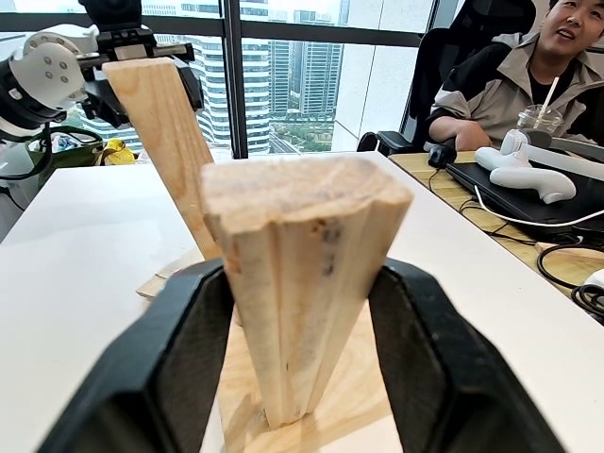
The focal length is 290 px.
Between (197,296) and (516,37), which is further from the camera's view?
(516,37)

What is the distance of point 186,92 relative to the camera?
0.632ft

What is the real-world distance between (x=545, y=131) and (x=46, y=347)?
3.178 ft

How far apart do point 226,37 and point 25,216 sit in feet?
4.040

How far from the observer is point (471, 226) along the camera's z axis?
47.8 centimetres

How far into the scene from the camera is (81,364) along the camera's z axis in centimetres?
26.1

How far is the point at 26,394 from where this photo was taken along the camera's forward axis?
9.36 inches

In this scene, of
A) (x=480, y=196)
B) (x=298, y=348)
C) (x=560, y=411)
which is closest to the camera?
(x=298, y=348)

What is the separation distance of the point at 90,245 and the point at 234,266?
1.379 feet

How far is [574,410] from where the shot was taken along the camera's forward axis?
9.89 inches

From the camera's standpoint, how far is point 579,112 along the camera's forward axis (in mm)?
926

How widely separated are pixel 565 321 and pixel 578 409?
114mm

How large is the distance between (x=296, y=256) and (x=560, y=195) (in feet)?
2.066

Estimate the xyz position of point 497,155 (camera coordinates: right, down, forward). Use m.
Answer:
(0.405, -0.183, 0.594)

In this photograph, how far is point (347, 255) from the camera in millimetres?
68

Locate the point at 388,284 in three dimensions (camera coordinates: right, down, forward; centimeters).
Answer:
(2.3, 1.1, 7.5)

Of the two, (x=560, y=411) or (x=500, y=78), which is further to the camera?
(x=500, y=78)

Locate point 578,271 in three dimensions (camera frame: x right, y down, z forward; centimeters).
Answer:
(39.7, 4.0, 41.0)

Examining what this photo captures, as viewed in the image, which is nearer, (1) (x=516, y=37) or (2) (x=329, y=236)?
(2) (x=329, y=236)

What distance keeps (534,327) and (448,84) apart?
99.5 cm

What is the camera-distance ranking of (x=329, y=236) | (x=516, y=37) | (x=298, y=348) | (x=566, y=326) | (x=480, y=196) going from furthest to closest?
(x=516, y=37) → (x=480, y=196) → (x=566, y=326) → (x=298, y=348) → (x=329, y=236)

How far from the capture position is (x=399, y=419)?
72mm

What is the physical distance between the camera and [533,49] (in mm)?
903
